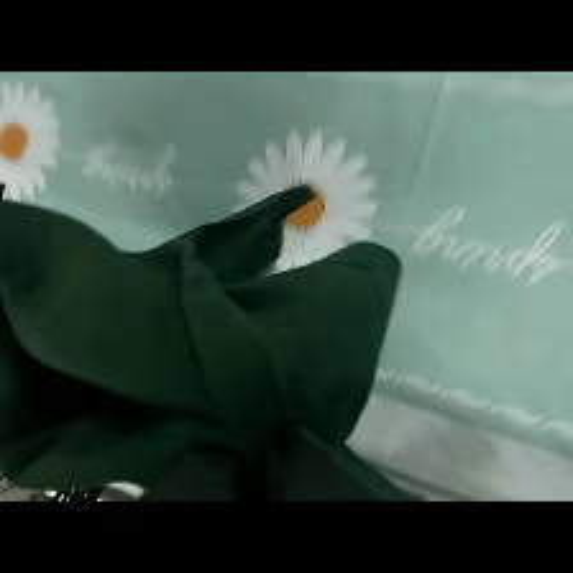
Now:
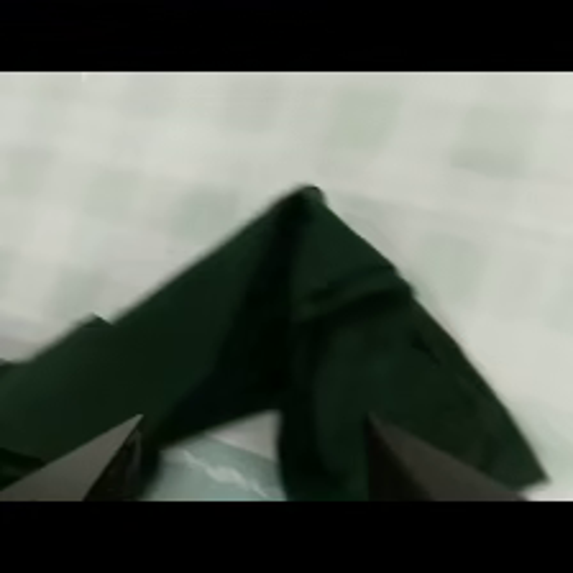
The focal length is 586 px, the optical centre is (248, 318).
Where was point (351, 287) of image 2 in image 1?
out of view
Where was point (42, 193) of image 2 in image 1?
out of view
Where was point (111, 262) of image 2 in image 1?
out of view
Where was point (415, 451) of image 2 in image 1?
on the gripper
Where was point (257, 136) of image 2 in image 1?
out of view
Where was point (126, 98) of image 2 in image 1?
out of view
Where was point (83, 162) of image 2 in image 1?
out of view
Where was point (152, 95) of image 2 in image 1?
out of view
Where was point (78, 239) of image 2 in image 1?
out of view
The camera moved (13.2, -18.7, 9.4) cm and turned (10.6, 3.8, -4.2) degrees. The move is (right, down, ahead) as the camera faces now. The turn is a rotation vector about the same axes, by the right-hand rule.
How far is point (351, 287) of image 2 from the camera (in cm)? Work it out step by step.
Match in image 1: out of view, so can't triangulate
Depth ~ 33.3 cm
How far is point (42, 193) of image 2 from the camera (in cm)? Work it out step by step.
Match in image 1: out of view, so can't triangulate
Depth ~ 42.8 cm
